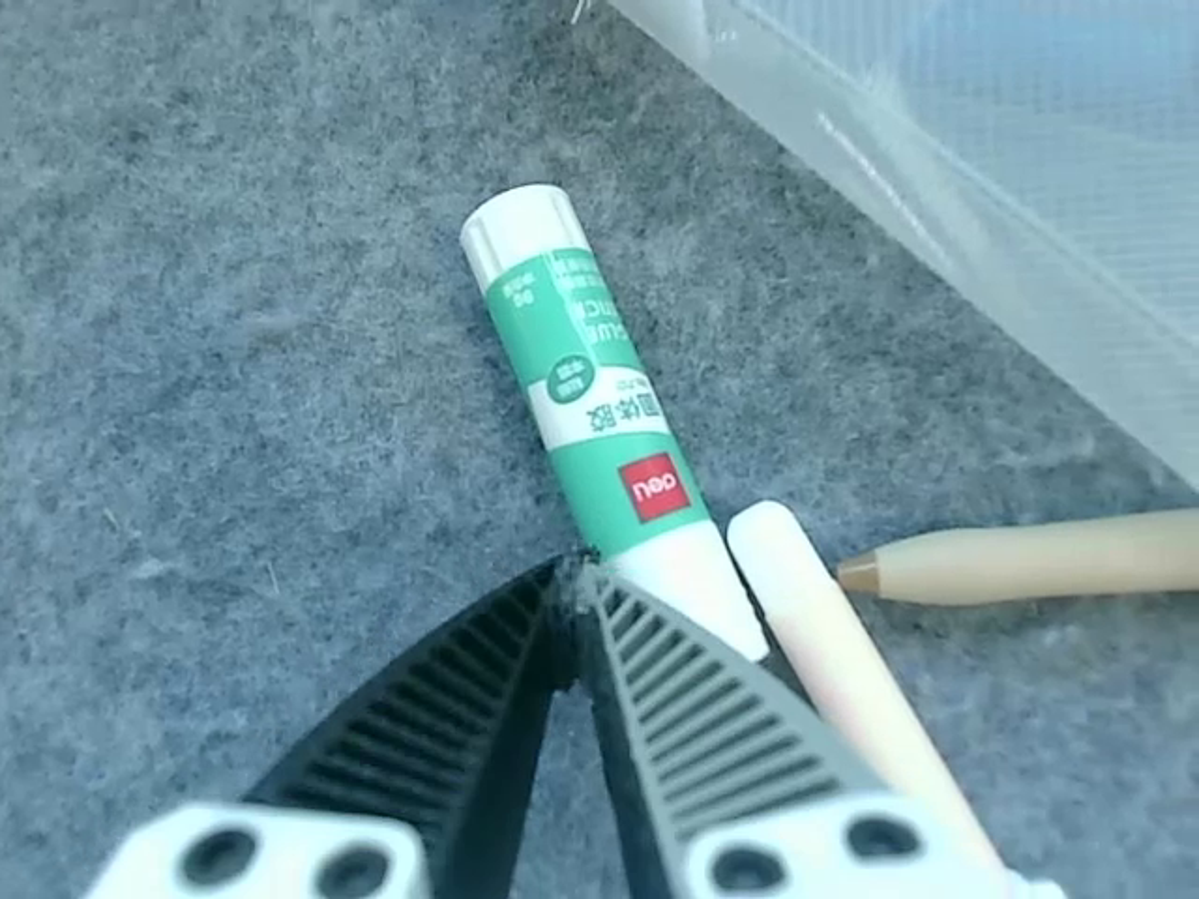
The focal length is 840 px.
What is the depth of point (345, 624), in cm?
14.7
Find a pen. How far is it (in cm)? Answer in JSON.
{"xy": [843, 673], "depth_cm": 11.8}
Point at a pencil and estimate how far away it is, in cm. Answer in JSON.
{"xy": [1031, 555], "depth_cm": 11.8}
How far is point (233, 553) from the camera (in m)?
0.15
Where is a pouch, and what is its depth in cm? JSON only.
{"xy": [976, 171], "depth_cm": 13.1}
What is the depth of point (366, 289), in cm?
15.4
